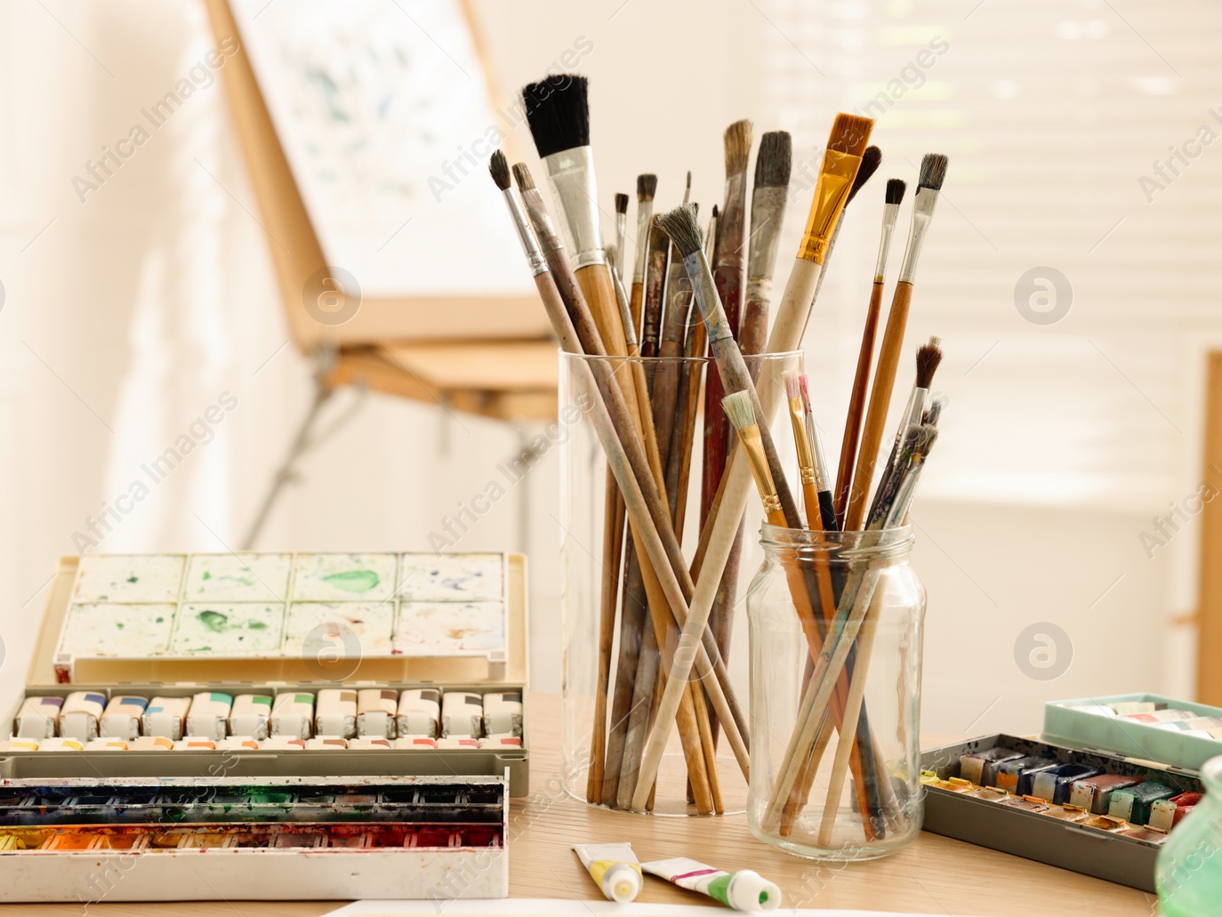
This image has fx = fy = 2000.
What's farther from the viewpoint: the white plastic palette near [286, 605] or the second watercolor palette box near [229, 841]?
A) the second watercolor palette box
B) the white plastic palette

B

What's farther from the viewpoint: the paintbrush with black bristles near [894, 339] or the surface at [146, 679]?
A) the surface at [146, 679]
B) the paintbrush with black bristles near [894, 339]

A

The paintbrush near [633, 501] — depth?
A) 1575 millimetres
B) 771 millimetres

B

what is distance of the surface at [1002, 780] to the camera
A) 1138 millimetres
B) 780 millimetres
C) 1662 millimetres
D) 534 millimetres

B

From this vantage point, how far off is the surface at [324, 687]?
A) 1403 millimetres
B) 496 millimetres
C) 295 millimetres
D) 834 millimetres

D

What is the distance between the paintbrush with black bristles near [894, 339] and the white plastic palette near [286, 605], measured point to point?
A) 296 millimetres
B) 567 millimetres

A

